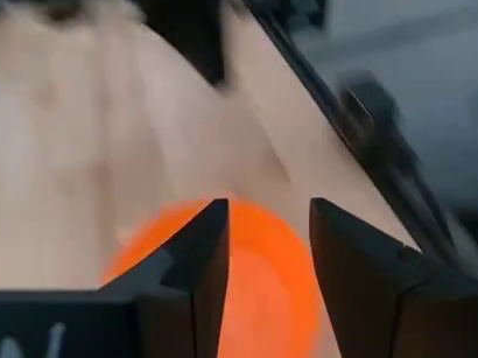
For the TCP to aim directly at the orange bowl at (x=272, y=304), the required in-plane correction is 1 cm right and 11 cm down.
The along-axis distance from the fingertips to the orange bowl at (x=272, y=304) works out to 9 cm.
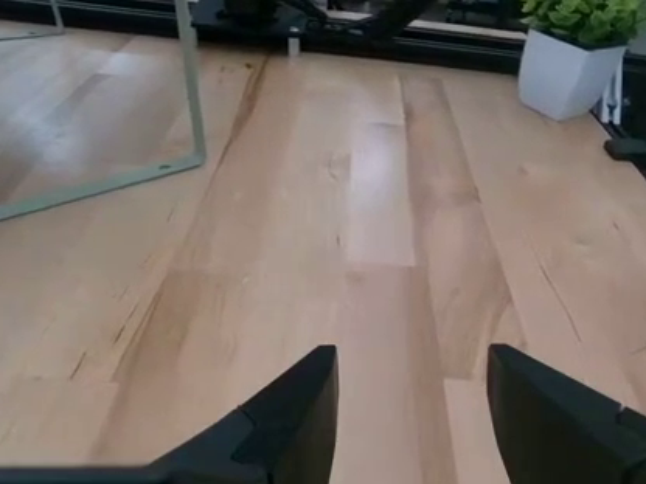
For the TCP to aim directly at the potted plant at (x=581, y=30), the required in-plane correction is 17 cm right and 11 cm up.
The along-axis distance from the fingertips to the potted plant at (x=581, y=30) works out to 37 cm.
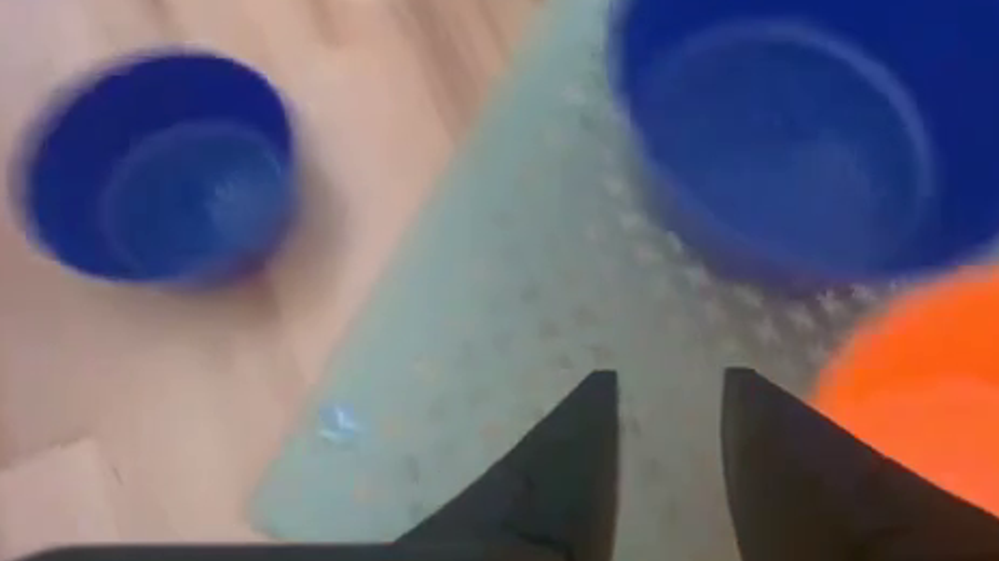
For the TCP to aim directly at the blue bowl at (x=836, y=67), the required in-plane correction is 6 cm right and 4 cm up.
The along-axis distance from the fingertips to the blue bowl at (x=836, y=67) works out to 14 cm.
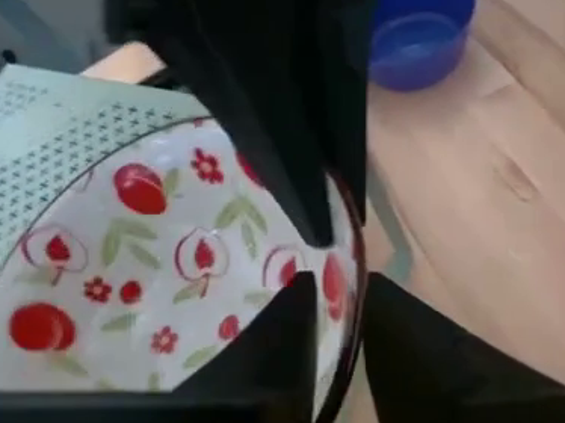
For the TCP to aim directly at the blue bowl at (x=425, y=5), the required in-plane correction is 11 cm right and 8 cm up.
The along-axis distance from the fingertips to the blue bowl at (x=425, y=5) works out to 39 cm.
